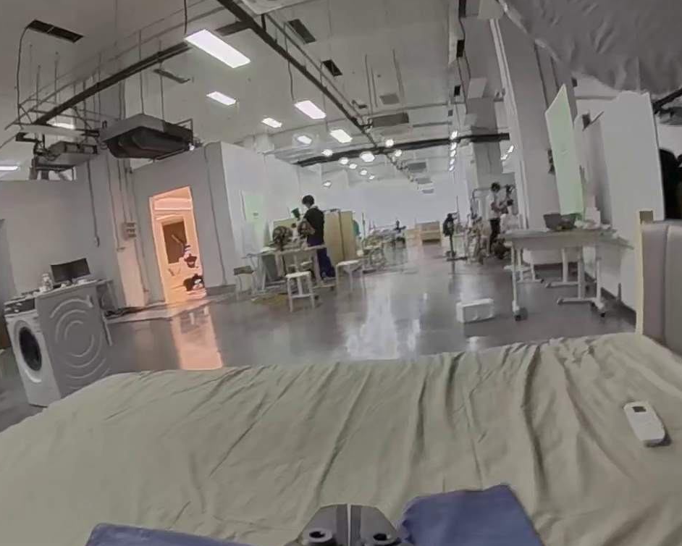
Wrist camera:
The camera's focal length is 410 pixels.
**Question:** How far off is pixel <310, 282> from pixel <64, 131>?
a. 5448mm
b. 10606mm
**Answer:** a

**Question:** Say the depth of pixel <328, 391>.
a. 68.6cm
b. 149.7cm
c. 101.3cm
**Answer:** c

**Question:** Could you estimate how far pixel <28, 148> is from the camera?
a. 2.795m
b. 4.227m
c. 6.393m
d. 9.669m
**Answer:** c

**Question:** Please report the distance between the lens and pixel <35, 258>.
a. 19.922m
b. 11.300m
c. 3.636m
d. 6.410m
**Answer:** d

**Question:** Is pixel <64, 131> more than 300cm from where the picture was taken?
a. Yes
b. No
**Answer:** a

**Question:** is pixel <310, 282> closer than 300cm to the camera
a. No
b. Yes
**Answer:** a

